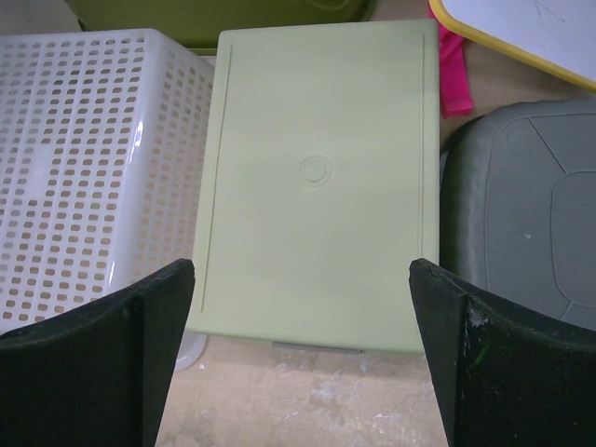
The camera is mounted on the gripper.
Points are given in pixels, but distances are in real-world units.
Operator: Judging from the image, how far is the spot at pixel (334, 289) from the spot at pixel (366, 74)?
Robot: 17 cm
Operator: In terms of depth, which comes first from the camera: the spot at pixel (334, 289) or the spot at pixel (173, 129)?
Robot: the spot at pixel (334, 289)
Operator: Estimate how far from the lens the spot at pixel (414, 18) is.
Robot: 39 cm
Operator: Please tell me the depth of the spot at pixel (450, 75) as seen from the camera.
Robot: 36 cm
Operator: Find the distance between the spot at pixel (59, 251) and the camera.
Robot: 30 cm
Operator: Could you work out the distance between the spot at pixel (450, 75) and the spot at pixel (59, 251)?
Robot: 39 cm
